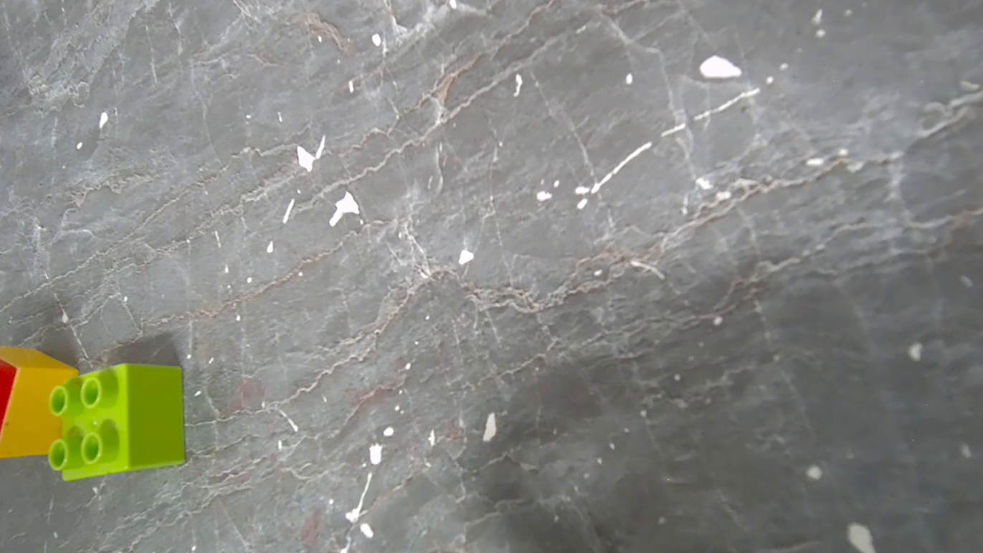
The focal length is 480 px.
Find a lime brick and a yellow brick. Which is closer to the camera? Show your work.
Lime brick: at (120, 407), depth ≈ 15.2 cm
Yellow brick: at (29, 435), depth ≈ 18.0 cm
Comparison: 15.2 < 18.0
Closer: lime brick
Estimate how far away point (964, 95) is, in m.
0.102
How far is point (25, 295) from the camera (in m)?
0.206
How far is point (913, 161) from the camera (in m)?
0.104
